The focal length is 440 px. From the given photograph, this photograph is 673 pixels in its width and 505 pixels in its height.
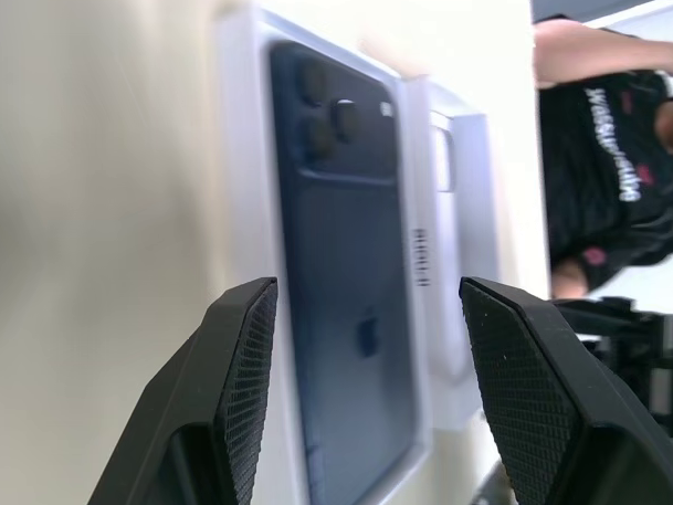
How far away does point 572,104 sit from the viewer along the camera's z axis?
0.90 m

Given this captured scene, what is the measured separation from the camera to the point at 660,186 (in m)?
0.90

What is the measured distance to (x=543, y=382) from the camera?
0.217 ft

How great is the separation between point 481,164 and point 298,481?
237 millimetres

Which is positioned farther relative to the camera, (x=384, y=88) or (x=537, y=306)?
(x=384, y=88)

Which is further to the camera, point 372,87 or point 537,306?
point 372,87

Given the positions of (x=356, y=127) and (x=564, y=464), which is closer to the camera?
(x=564, y=464)

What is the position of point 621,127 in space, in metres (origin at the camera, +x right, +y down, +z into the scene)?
(0.583, -0.256, 0.894)

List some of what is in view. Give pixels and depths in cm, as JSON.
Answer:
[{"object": "dark shirt", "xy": [608, 161], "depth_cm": 89.0}]

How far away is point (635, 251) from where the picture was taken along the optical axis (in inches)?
36.32

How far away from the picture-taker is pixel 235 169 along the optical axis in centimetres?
13.2

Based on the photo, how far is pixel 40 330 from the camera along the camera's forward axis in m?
0.10

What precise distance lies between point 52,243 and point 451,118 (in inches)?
10.04

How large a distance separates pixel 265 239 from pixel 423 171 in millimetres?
129

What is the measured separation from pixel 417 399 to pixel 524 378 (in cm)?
13.5

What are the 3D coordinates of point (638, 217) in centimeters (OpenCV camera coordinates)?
(62.5, -7.3, 90.6)

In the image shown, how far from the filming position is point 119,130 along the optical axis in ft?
0.38

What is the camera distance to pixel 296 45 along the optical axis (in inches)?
5.40
